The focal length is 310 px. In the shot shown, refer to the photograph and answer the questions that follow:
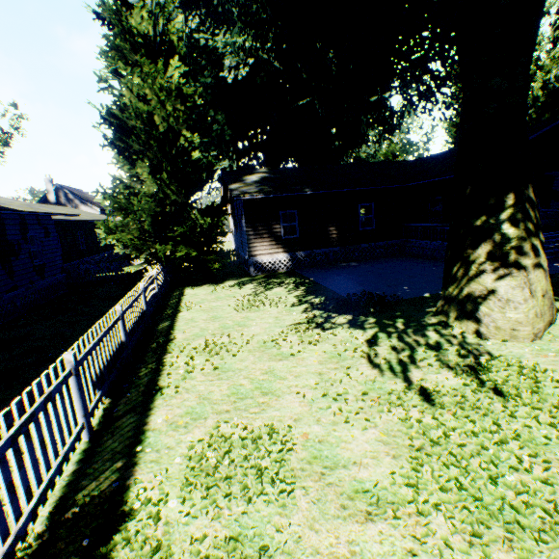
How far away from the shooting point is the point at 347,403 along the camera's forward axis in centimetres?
536

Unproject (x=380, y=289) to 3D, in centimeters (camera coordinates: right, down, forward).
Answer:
(408, 41, 1248)

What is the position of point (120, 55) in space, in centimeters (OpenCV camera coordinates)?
(-723, -1024, 1385)

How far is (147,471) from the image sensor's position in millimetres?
4332

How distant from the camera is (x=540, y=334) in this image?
23.0 feet

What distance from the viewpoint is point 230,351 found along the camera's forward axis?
7.93 m

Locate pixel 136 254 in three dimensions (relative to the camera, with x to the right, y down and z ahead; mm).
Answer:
(-6543, -1129, 14107)

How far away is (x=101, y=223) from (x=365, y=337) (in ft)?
42.5

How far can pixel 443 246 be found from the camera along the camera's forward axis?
1659 cm

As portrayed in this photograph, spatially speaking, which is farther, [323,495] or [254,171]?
[254,171]

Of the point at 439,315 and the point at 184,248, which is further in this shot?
the point at 184,248

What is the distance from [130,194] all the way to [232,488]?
14.2 m

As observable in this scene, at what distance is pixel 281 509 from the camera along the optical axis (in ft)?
11.8

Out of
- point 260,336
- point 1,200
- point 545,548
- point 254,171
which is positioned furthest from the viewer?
point 254,171

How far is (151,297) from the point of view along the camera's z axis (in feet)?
39.5

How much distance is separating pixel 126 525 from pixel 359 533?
2.58 m

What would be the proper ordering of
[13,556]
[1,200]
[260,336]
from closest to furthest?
[13,556]
[260,336]
[1,200]

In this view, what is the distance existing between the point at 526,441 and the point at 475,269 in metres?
4.61

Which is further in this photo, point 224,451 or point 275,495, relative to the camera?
point 224,451

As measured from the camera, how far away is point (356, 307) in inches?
405

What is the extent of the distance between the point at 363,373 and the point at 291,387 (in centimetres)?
152

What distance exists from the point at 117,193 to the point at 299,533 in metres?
15.6

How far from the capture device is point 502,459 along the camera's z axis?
13.1 ft
